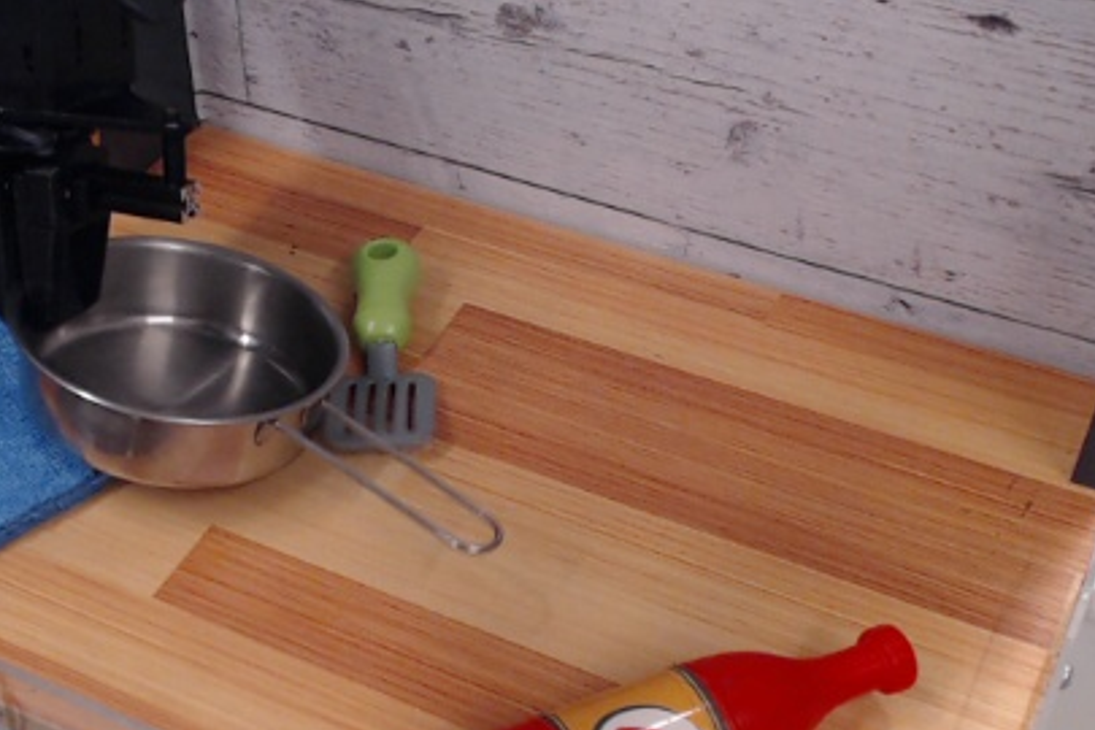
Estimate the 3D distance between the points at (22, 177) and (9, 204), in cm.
1.9
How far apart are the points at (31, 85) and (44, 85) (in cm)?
0.4
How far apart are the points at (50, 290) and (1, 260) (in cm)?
1.9
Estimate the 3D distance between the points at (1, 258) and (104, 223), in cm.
3.2
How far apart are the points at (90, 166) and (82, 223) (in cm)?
1.6
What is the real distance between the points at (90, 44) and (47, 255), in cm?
6.1
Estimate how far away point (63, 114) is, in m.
0.45
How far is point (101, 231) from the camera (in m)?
0.49
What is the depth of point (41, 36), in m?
0.45
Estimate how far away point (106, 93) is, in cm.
47.7
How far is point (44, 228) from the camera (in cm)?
46.7
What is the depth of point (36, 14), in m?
0.44
